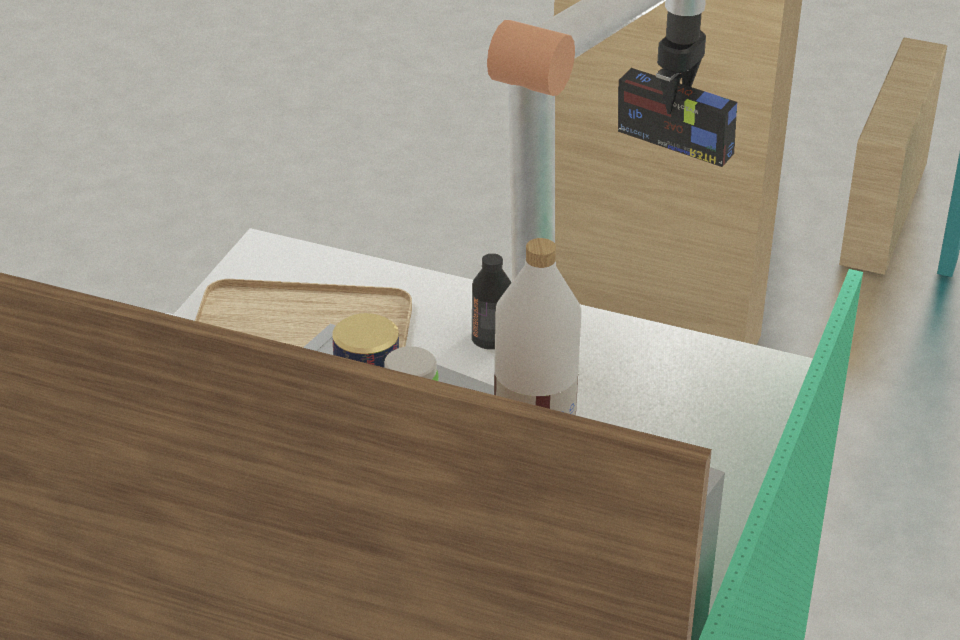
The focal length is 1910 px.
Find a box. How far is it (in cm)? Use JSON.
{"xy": [687, 121], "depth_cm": 277.4}
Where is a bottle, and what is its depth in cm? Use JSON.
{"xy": [487, 299], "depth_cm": 273.2}
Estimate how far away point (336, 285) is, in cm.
288.4
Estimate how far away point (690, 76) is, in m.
2.782
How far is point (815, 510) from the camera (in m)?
2.800
